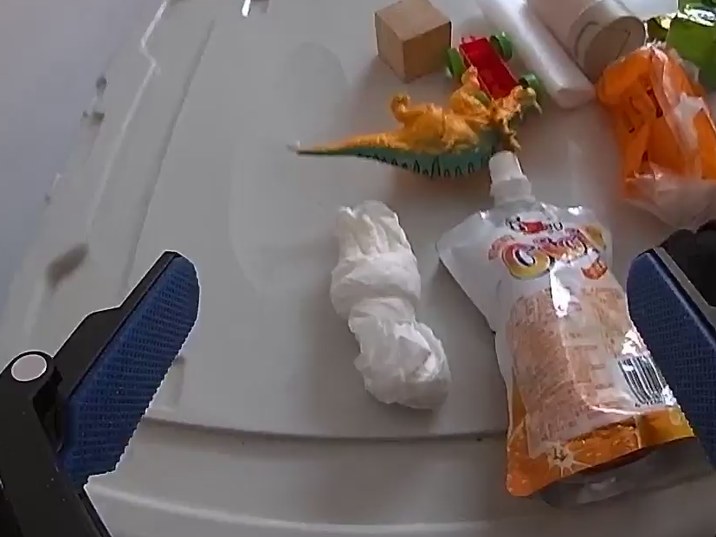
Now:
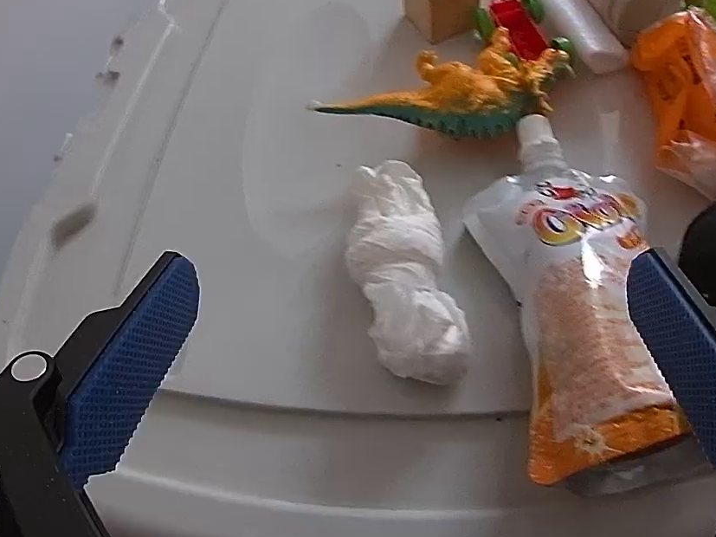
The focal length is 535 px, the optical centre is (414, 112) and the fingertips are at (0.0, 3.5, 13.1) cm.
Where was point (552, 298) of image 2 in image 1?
[522, 327]
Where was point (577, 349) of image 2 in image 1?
[546, 374]
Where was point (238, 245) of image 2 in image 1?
[228, 283]
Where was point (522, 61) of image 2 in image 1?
[492, 99]
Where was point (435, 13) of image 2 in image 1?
[408, 54]
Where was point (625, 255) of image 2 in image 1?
[592, 283]
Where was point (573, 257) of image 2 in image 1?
[541, 289]
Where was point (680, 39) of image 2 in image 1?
[643, 74]
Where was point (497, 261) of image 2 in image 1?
[471, 293]
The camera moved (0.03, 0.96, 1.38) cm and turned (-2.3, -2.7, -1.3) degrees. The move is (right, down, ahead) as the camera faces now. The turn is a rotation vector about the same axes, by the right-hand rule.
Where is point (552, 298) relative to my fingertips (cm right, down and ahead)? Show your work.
Same point in image 1: (522, 327)
Lens distortion: noticeable, but triangulation still works here
Without the rotation = (522, 327) rotated by (2.3, 2.7, 1.3) degrees = (542, 307)
Shift in x = 542 − 552 = -10 px
Pixels from centre = 542 − 414 = 128 px
Depth = (focal length × move right − pixels from centre × move ahead) / shift = (535 × 0.03 − 128 × 1.38) / (-10) = (16.05 − 176.64) / (-10) = -160.59 / (-10) = 16.1 cm
Right of the camera ≈ 4.4 cm
Down from the camera ≈ 6.0 cm
Offset = (right, down, depth) − fingertips = (4.4, 6.0, 16.1) − (0.0, 3.5, 13.1) = (4.4, 2.5, 3.0) cm
Between the fingers? no
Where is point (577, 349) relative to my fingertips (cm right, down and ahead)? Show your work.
Same point in image 1: (546, 374)
Lens distortion: too large to triangulate
Depth ≈ 13.8 cm
Right of the camera ≈ 4.7 cm
Down from the camera ≈ 6.8 cm
Offset = (right, down, depth) − fingertips = (4.7, 6.8, 13.8) − (0.0, 3.5, 13.1) = (4.7, 3.3, 0.7) cm
Between the fingers? no
